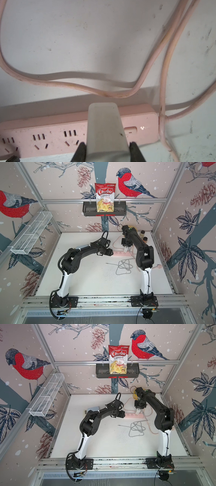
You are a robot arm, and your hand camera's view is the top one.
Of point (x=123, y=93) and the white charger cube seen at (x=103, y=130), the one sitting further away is point (x=123, y=93).
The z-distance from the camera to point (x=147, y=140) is 17 centimeters.
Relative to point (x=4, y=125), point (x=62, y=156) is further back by 3 centimeters.
